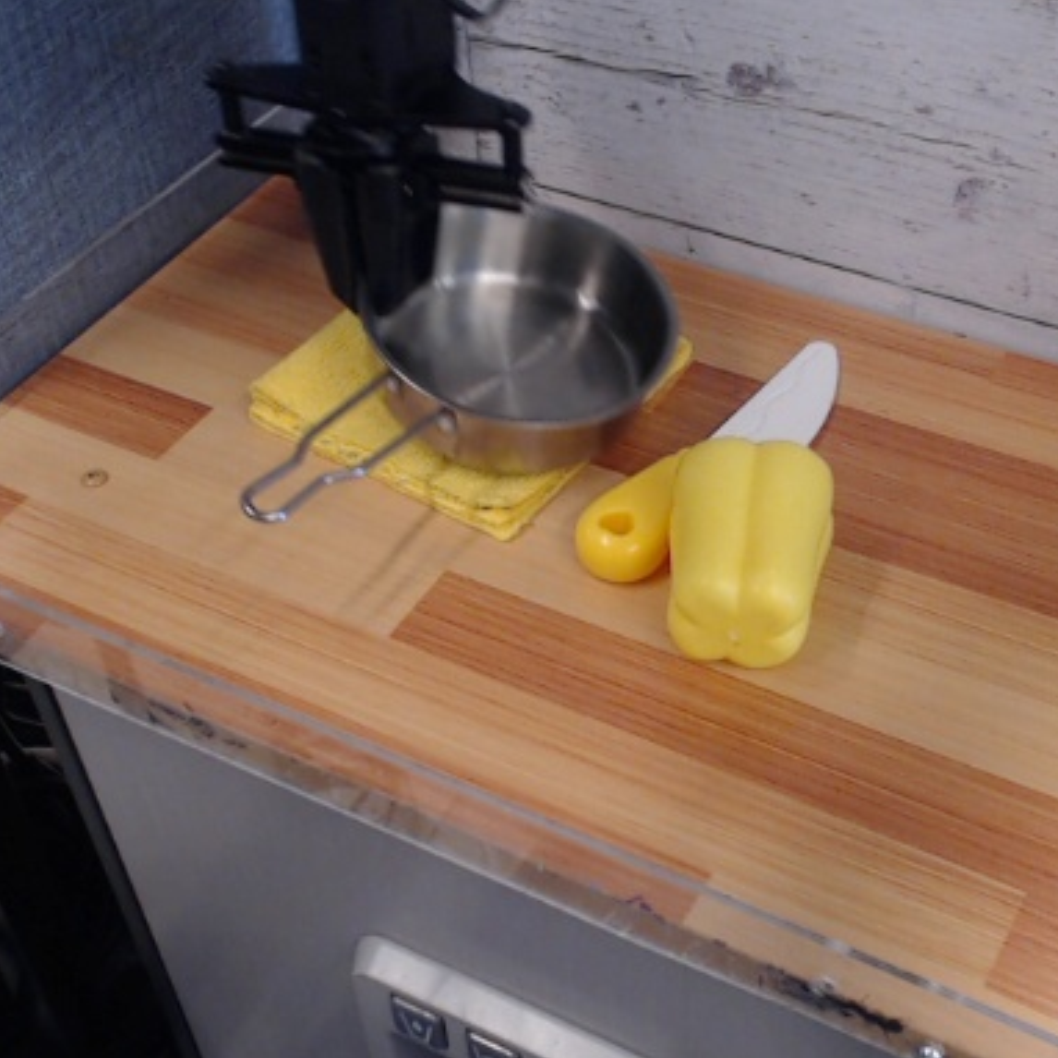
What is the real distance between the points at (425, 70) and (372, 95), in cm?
2.4
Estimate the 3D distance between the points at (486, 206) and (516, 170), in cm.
1.5
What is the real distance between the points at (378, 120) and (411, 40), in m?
0.024
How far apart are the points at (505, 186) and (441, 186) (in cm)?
2.0
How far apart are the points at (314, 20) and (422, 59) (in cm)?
3.4
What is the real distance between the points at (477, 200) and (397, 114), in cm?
3.3
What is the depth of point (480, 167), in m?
0.486
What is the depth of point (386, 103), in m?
0.471
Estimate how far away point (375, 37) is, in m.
0.459
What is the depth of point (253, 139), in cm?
50.3
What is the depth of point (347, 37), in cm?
46.2
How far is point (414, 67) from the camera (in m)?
0.479
